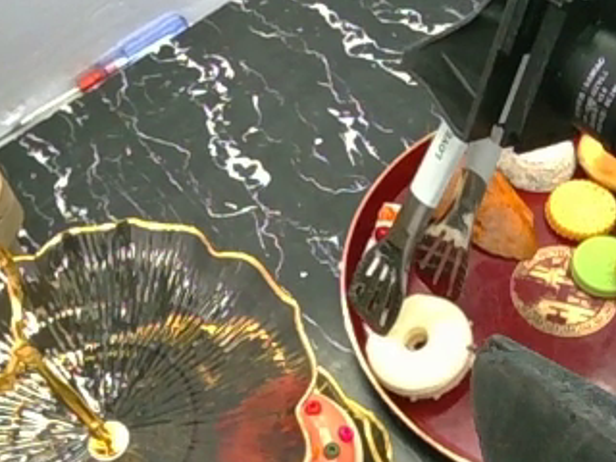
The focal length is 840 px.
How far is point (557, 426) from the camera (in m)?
0.111
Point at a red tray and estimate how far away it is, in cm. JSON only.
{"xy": [588, 333], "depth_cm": 55.0}
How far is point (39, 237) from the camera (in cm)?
68.9
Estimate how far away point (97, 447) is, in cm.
32.0
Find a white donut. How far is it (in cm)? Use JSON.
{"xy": [422, 355], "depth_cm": 53.5}
